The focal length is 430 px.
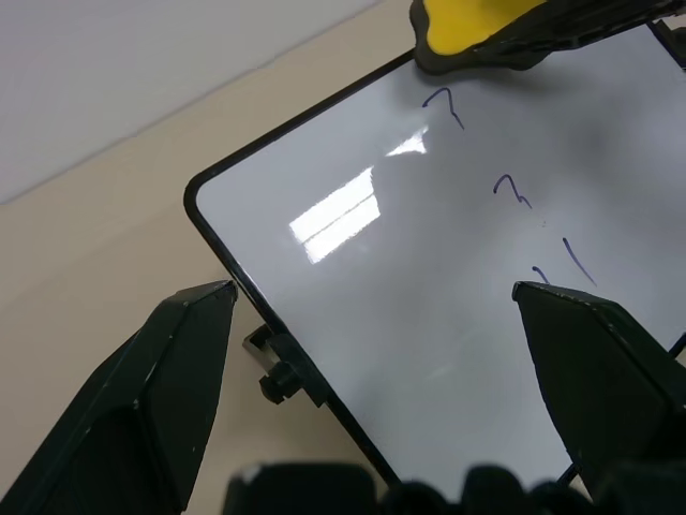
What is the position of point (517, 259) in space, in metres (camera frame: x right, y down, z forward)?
(0.068, 0.000, 0.163)

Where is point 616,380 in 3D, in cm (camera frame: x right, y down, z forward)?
(4.6, 2.0, 6.9)

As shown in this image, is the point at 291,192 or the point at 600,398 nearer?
the point at 600,398

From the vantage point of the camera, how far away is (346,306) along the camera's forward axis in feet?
0.475

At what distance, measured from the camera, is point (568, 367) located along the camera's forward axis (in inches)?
3.24

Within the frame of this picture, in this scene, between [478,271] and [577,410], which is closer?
[577,410]

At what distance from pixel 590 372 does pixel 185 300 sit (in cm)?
7.5

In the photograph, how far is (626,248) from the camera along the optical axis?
176mm

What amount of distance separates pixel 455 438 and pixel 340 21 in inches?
14.55

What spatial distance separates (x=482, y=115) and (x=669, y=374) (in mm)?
135

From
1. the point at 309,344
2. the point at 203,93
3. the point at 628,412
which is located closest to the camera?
the point at 628,412

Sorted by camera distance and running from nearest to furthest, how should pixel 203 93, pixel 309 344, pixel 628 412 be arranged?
pixel 628 412
pixel 309 344
pixel 203 93

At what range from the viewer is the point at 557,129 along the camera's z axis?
181 mm

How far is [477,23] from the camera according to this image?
6.55 inches

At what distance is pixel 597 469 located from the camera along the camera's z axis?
74mm

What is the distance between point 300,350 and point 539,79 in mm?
155

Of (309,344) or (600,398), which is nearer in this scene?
(600,398)

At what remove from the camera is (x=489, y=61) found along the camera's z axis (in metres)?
0.174

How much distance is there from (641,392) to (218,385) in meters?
0.077

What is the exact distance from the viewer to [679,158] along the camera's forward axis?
0.637 ft

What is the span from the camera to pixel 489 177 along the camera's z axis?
0.168 metres

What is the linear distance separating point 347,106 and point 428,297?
0.256ft

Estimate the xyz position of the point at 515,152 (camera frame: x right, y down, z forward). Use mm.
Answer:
(71, -44, 173)
